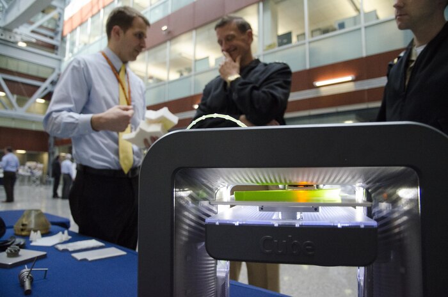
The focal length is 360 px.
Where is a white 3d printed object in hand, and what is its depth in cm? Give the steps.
Position in the image: (152, 127)
Edge pixels: (129, 141), (172, 114)
Size in the image = √((172 - 129)² + (141 - 114)²) = 51 px
Physical size ≈ 22.8 cm
Depth = focal length · physical size / size in the image = 360 · 22.8 / 51 = 160.9 cm
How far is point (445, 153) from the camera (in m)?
0.64
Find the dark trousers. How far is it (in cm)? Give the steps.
Position in the image: (105, 207)
Edge pixels: (76, 173), (136, 246)
Size in the image = √((136 - 76)² + (246 - 173)²) = 94 px
Physical size ≈ 43.8 cm
Depth = focal length · physical size / size in the image = 360 · 43.8 / 94 = 167.7 cm
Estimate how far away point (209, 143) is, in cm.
69.9
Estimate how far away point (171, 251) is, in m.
0.70
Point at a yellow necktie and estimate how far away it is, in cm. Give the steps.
Position in the image: (125, 143)
Edge pixels: (122, 65), (126, 173)
Size in the image = √((126 - 122)² + (173 - 65)²) = 108 px
Physical size ≈ 51.2 cm
Depth = focal length · physical size / size in the image = 360 · 51.2 / 108 = 170.7 cm
